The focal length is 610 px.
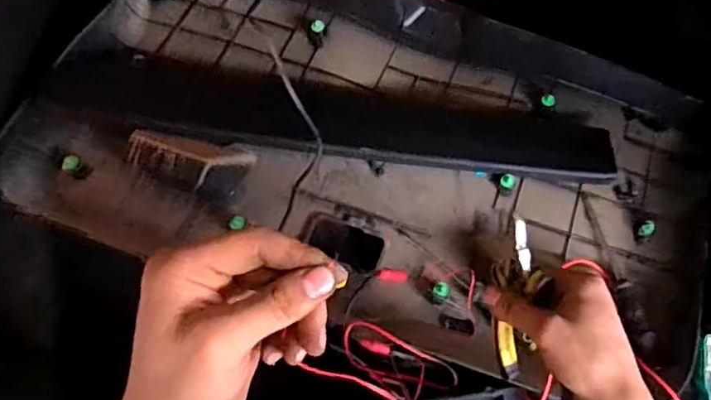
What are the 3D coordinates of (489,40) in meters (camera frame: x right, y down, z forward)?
(0.206, -0.244, 0.916)

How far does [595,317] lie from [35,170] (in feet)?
2.290

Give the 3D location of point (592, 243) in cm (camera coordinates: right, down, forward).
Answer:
(30.8, 5.6, 76.6)

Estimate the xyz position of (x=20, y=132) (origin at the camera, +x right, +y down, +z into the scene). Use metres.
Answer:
(-0.401, -0.082, 0.804)

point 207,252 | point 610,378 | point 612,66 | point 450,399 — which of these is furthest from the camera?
point 612,66

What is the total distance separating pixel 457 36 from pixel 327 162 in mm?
298

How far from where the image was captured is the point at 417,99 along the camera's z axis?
88.0 cm

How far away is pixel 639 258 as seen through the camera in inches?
29.41

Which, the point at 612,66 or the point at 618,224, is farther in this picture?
the point at 612,66

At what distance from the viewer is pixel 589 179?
778mm

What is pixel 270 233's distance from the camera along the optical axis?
30.9 centimetres

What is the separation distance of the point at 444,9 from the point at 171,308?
738 millimetres

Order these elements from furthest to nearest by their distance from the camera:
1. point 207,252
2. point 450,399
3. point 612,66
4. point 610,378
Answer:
point 612,66
point 450,399
point 610,378
point 207,252

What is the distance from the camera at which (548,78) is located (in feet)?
2.918

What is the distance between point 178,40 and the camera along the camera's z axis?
921mm

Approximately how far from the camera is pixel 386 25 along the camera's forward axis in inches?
36.57

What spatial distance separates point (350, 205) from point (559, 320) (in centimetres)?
42.5

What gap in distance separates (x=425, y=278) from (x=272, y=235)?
47.4 cm

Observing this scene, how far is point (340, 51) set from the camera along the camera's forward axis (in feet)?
2.999

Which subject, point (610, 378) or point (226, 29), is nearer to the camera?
point (610, 378)

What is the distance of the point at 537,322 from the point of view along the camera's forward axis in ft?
1.408

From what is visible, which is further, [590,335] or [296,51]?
[296,51]

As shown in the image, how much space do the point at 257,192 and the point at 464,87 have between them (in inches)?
13.25
